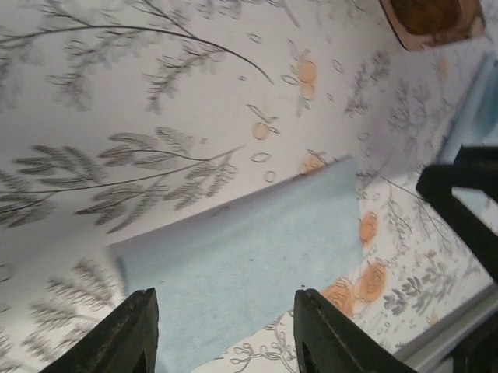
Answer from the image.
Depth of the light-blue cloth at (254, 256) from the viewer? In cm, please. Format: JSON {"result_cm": 16.7}
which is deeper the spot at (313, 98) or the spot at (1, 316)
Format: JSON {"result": "spot at (313, 98)"}
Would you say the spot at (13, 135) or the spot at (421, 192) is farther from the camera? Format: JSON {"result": "spot at (421, 192)"}
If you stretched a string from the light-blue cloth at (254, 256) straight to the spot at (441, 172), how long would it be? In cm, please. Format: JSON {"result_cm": 9.7}
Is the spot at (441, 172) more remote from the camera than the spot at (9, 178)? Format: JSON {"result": true}
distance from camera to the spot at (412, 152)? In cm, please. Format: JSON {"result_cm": 24.4}
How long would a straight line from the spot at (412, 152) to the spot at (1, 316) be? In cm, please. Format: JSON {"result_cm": 24.9}
